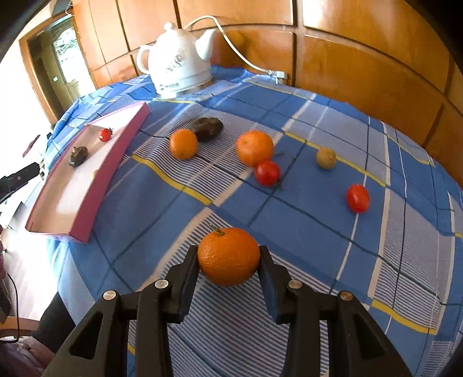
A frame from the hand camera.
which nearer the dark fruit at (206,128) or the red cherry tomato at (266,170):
red cherry tomato
